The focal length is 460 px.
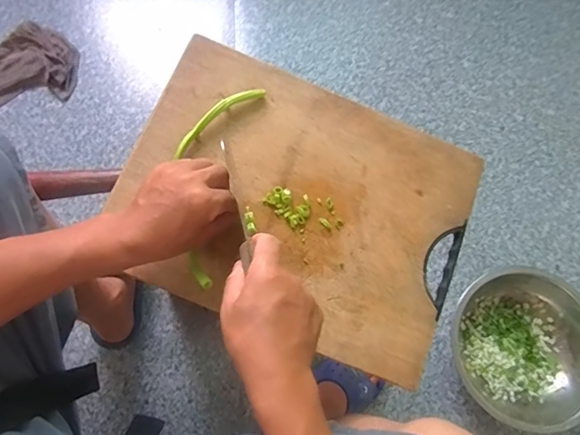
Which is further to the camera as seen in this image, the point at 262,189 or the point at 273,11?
the point at 273,11

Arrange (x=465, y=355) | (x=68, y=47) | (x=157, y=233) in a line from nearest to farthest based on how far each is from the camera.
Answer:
(x=157, y=233)
(x=465, y=355)
(x=68, y=47)

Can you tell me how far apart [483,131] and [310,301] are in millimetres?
773

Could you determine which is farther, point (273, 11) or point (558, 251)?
point (273, 11)

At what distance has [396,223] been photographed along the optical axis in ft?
1.792

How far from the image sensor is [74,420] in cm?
45.1

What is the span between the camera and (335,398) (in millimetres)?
758

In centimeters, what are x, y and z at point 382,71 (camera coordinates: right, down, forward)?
(20.7, -32.8, 103.0)

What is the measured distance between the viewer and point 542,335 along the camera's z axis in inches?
35.00

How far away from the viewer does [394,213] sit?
548 millimetres

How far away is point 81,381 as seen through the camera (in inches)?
18.53

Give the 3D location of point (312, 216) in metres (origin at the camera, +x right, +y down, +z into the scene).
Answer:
(0.025, -0.002, 0.526)

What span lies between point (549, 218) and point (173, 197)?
84.6cm

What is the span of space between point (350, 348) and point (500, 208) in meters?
0.605

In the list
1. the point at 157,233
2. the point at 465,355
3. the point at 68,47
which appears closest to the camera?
the point at 157,233

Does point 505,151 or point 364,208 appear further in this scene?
point 505,151

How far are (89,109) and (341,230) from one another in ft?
2.240

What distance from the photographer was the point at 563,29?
3.560 feet

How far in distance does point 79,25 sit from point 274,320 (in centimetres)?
93.2

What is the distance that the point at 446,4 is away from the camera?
108.9 cm

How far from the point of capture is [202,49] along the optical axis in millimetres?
539

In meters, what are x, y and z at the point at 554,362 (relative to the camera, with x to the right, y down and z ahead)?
(0.493, 0.272, 0.873)

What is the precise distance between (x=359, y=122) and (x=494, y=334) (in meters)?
0.551
